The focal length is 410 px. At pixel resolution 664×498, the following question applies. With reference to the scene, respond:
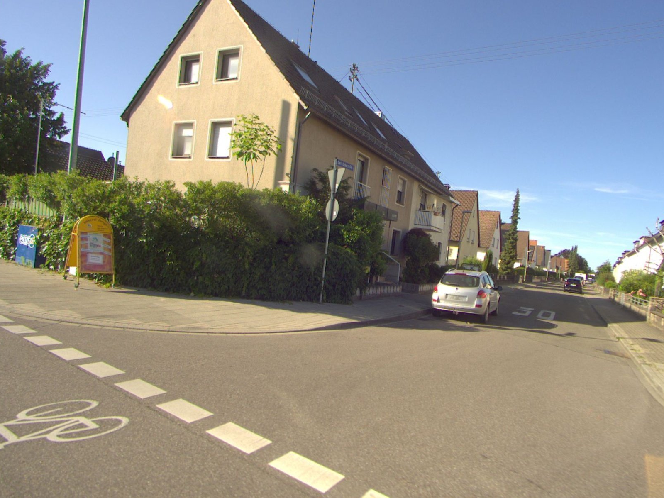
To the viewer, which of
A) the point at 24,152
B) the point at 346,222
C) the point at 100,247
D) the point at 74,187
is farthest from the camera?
the point at 24,152

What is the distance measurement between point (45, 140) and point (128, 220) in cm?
1416

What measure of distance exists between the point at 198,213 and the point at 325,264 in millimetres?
3421

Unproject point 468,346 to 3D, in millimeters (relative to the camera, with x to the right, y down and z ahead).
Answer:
(2802, 1927, 8197)

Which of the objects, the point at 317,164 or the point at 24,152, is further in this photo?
the point at 24,152

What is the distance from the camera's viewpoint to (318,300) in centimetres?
1105

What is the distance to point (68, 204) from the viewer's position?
1001 centimetres

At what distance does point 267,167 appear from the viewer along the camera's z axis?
14.5 meters

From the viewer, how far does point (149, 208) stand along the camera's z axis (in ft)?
30.4

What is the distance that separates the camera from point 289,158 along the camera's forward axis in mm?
14059

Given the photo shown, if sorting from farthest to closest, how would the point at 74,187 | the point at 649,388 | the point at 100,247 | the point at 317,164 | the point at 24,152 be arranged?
the point at 24,152 > the point at 317,164 > the point at 74,187 > the point at 100,247 > the point at 649,388

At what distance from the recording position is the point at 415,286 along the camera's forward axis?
58.2 ft

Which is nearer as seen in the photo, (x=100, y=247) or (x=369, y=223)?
(x=100, y=247)

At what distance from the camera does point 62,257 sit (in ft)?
34.3

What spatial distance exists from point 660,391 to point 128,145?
64.9 ft

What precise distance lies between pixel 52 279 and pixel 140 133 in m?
10.4

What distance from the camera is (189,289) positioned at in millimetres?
9821

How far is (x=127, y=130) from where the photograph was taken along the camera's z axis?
61.2ft

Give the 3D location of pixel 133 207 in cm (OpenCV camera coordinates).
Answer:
(-457, -92, 982)

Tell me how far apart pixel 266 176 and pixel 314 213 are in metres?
2.83

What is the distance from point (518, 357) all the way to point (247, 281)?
20.5 ft

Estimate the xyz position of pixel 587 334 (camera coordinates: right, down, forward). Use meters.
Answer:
(7.95, 2.56, 12.15)

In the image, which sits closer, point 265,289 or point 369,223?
point 265,289
